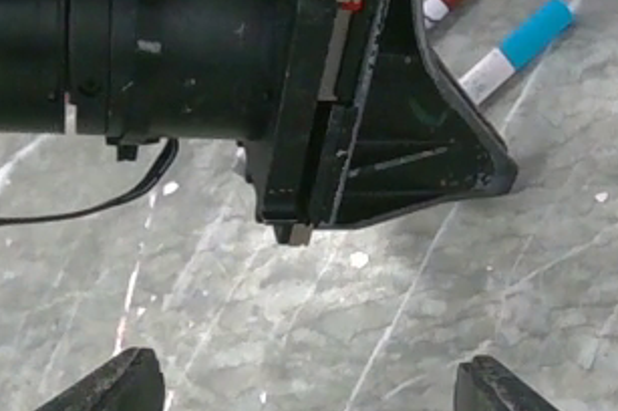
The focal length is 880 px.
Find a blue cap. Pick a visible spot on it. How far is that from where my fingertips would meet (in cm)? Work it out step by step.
Where the fingertips would meet: at (307, 378), depth ~ 14.9 cm
Blue cap: at (542, 29), depth ~ 33.8 cm
Ahead = object depth - fingertip depth = 33.8 - 14.9 = 18.9 cm
Right of the fingertips ~ 8.4 cm
Down from the fingertips ~ -11.1 cm
Straight-line distance = sqrt(ahead**2 + right**2 + down**2) = sqrt(18.9**2 + 8.4**2 + (-11.1)**2) = 23.5 cm
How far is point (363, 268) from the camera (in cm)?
35.3
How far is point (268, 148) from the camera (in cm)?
25.4
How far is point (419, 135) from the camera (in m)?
0.28
